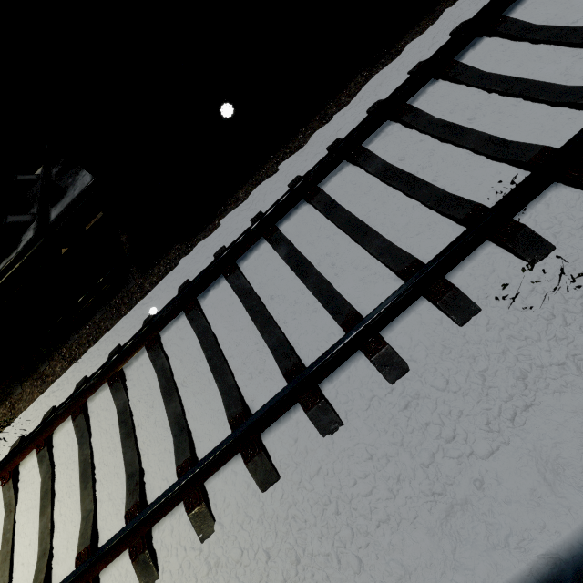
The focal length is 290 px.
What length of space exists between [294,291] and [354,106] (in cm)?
326

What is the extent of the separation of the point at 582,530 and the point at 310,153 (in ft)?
15.7

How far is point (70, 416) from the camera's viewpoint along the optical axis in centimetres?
439

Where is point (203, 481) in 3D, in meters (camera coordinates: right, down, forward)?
(-0.86, 1.86, 2.85)

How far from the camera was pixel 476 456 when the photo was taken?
2.16 m

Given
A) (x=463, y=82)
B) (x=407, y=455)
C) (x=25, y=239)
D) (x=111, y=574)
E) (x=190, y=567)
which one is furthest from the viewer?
(x=25, y=239)

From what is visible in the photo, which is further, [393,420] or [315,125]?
[315,125]

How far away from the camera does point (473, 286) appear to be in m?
2.55

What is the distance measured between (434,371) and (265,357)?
5.56 ft

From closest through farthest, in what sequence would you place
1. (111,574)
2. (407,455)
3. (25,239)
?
1. (407,455)
2. (111,574)
3. (25,239)

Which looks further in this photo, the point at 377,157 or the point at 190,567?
the point at 377,157

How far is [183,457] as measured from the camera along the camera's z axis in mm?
3082

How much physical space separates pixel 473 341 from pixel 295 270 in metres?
1.96

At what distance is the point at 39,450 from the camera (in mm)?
4250

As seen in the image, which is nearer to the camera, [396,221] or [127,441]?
[396,221]

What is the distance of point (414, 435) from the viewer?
2.35 m

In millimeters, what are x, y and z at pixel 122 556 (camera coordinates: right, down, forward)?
(-1748, 2738, 3016)

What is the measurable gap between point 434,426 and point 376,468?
1.89 feet

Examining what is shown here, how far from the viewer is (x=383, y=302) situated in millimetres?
2586

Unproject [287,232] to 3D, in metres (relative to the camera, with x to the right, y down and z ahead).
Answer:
(-0.06, -0.79, 3.93)

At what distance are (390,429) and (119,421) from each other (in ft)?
11.3

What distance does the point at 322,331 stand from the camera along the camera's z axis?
3.08 metres

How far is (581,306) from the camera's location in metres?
2.20
